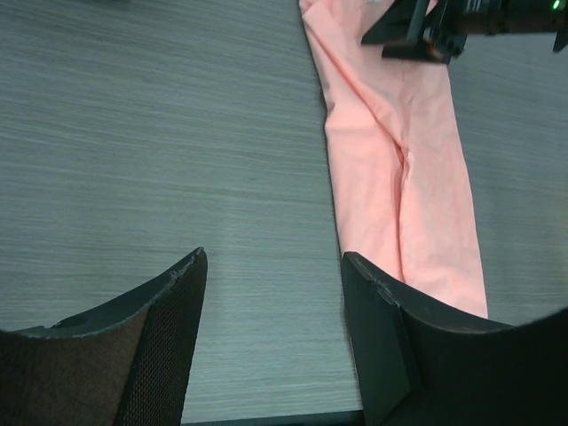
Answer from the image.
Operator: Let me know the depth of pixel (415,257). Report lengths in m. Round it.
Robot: About 0.43m
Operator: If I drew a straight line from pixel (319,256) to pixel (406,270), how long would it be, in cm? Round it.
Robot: About 11cm
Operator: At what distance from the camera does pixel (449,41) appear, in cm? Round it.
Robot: About 38cm
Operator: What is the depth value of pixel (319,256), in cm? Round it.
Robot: About 39cm
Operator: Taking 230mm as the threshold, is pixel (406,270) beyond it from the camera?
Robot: Yes
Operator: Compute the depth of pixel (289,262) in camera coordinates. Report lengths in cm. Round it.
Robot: About 38cm
